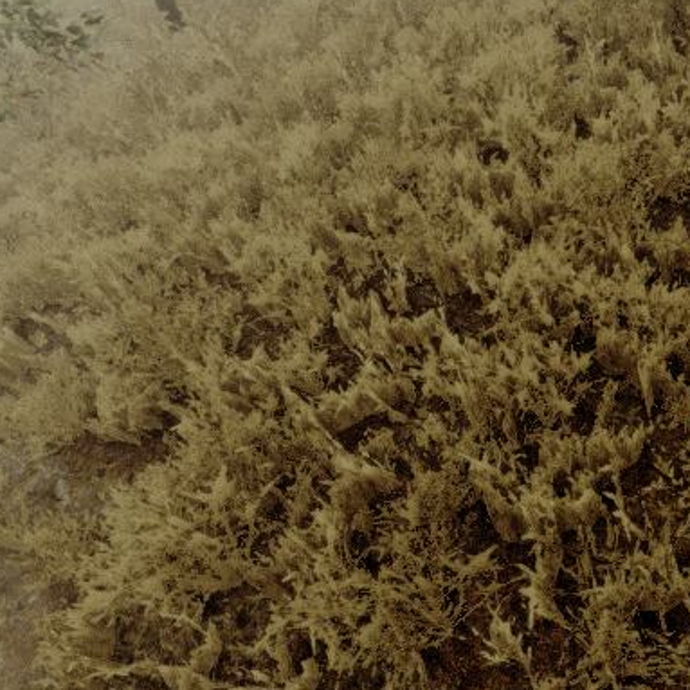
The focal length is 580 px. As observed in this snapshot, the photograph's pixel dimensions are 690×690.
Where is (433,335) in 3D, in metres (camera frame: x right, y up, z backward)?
(0.54, 0.06, -3.37)

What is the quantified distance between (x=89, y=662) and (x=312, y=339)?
1818 mm

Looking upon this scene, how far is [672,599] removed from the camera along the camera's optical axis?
204 centimetres

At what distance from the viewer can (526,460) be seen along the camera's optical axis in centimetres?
270

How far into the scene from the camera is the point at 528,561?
8.01 ft

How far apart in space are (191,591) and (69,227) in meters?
3.36

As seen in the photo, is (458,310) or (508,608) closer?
(508,608)

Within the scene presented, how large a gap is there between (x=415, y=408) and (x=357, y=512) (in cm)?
58

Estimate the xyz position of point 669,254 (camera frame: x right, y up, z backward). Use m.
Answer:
(1.72, 0.48, -2.80)

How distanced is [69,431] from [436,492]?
8.28 feet

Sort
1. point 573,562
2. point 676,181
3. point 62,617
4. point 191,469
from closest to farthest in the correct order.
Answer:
point 573,562, point 191,469, point 62,617, point 676,181

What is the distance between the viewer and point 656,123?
11.3 ft

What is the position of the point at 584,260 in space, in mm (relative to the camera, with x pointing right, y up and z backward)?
(1338, 475, -3016)

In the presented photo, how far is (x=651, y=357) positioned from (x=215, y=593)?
7.56ft

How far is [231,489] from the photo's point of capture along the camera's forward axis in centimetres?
261

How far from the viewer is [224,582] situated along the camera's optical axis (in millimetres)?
2839

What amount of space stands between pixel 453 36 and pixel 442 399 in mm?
3582

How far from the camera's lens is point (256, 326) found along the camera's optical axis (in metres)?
4.05

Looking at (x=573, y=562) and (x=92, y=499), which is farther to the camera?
(x=92, y=499)

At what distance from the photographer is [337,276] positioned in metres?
3.94

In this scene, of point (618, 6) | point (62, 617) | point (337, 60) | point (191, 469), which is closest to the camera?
point (191, 469)

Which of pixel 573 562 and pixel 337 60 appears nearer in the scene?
pixel 573 562

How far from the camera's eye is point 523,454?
2575mm
